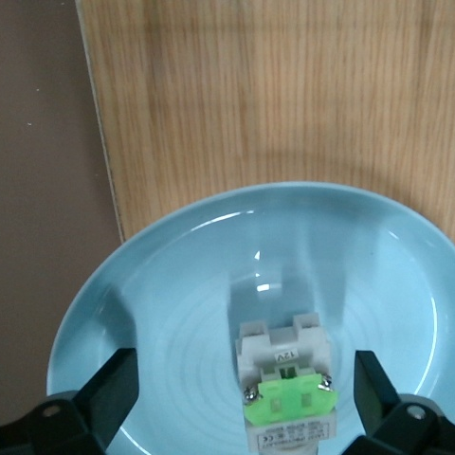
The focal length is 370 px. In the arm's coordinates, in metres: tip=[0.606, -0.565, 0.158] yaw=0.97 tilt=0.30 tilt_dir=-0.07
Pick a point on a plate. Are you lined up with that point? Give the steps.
Plate: at (153, 295)
Spot straight below the gripper: (246, 370)
Offset right in the image ~ -0.034 m
Offset up in the image ~ 0.044 m
Image right, in the arm's axes = (cos(yaw), sin(yaw)) = (cos(0.97), sin(0.97)) = (0.565, 0.825)
Image up, in the arm's axes = (-sin(yaw), cos(yaw)) = (-0.825, 0.565)
Move = offset right * image right + offset up * image up = -0.034 * (0.565, 0.825) + 0.044 * (-0.825, 0.565) = (-0.056, -0.003) m
Target = tip + move = (0.606, -0.565) + (-0.056, -0.003) = (0.550, -0.568) m
Distance to move = sqrt((-0.056)**2 + (-0.003)**2) = 0.056 m
Lined up (within 0.02 m)? 0.056 >= 0.02, so no
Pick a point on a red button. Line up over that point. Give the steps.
Red button: at (282, 394)
Spot straight below the gripper: (246, 370)
Offset right in the image ~ 0.012 m
Offset up in the image ~ 0.008 m (measured parallel to the ground, though from here the point appears below the landing spot)
Image right, in the arm's axes = (cos(yaw), sin(yaw)) = (cos(0.97), sin(0.97)) = (0.565, 0.825)
Image up, in the arm's axes = (-sin(yaw), cos(yaw)) = (-0.825, 0.565)
Move = offset right * image right + offset up * image up = 0.012 * (0.565, 0.825) + 0.008 * (-0.825, 0.565) = (0.000, 0.014) m
Target = tip + move = (0.606, -0.565) + (0.000, 0.014) = (0.606, -0.551) m
Distance to move = sqrt(0.000**2 + 0.014**2) = 0.014 m
Lined up before the move (within 0.02 m)? 0.014 < 0.02, so yes
